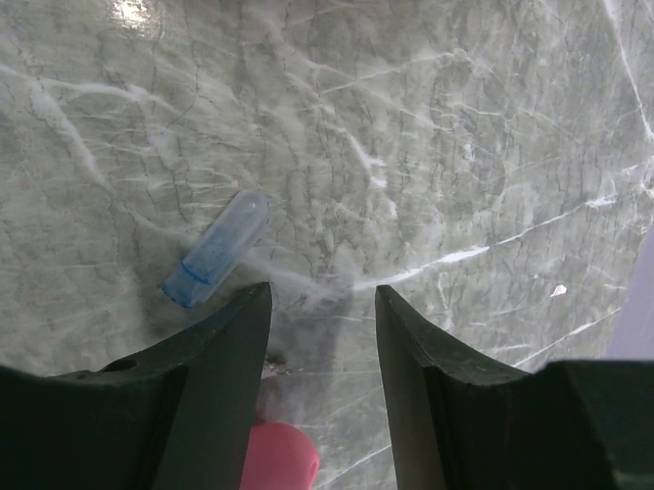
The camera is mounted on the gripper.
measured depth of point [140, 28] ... 0.106 m
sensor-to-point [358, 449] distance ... 0.214 m
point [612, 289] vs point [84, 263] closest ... point [84, 263]
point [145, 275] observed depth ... 0.129 m
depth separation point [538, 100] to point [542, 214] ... 0.032 m
